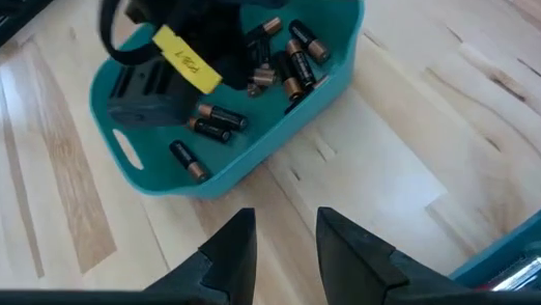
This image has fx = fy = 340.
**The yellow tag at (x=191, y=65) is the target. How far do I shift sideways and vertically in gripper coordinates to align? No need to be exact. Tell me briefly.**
Move 0.04 metres to the left and 0.04 metres up.

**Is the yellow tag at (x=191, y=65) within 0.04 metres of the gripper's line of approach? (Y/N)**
N

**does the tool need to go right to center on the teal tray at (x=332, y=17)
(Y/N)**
Y

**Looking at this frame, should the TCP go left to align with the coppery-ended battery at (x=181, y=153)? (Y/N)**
Y

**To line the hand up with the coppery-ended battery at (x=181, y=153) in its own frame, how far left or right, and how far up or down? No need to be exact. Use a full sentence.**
It's 0.08 metres to the left and 0.04 metres down in the gripper's frame.

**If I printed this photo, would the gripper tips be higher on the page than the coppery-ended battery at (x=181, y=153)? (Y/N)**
N.

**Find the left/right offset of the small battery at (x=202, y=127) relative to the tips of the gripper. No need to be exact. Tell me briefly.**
0.06 metres to the left or so.

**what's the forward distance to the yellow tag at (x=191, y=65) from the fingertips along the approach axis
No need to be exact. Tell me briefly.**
Around 0.09 metres forward.

